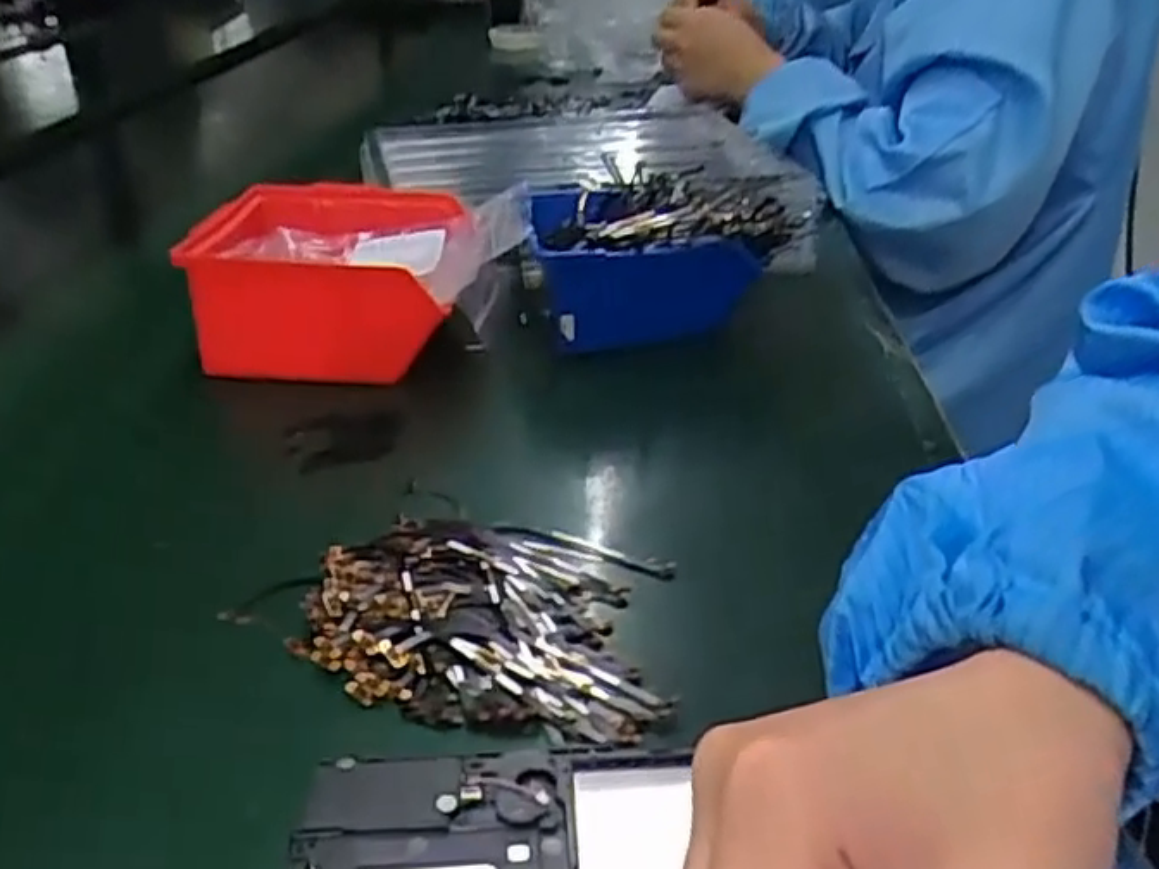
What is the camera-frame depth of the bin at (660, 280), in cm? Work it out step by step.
Edges: (539, 264), (761, 266)
Actual size across the line of sight ≈ 11.9 cm
Size in the image = sqrt((761 - 539)^2 + (266 - 264)^2) = 222 px
Focal length ≈ 1050 px
Distance from the camera = focal length * actual size / size in the image = 1050 * 11.9 / 222 = 56.3 cm
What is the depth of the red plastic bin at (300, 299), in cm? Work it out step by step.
Edges: (190, 305), (446, 306)
Actual size across the line of sight ≈ 13.4 cm
Size in the image = sqrt((446 - 190)^2 + (306 - 305)^2) = 256 px
Distance from the camera = focal length * actual size / size in the image = 1050 * 13.4 / 256 = 55.0 cm
